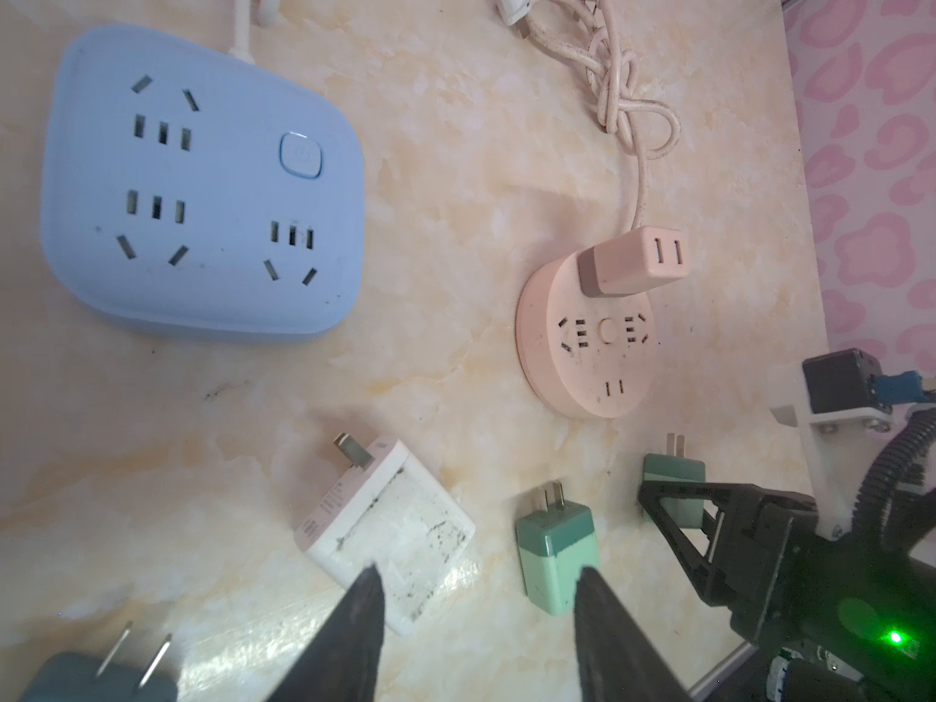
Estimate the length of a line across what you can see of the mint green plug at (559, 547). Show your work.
Real size ≈ 4.4 cm
Edges: (520, 554), (596, 541)
Size in the image = √((596 − 520)² + (554 − 541)²) = 77 px
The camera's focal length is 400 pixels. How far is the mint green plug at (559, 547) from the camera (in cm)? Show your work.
Distance from the camera = focal length × real size ÷ size in the image = 400 × 4.4 ÷ 77 = 22.9 cm
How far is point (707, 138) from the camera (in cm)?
40.0
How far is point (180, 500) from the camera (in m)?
0.154
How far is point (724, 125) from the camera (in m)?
0.422
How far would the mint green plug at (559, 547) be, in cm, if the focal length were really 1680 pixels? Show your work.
Distance from the camera = focal length × real size ÷ size in the image = 1680 × 4.4 ÷ 77 = 96.0 cm
